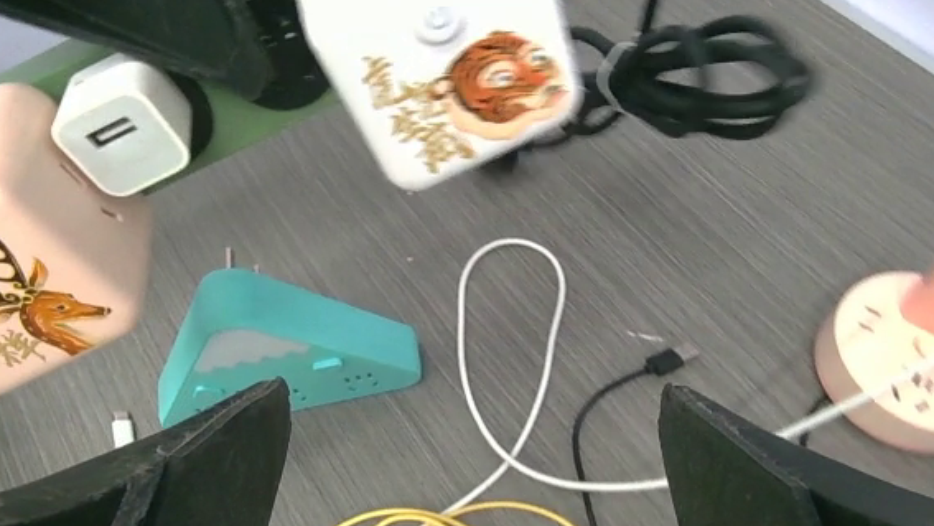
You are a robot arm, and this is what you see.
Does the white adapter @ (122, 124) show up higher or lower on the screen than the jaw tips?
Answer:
Higher.
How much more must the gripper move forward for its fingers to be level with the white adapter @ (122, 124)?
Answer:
6.5 cm.
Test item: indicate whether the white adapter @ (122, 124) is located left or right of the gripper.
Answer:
Left.
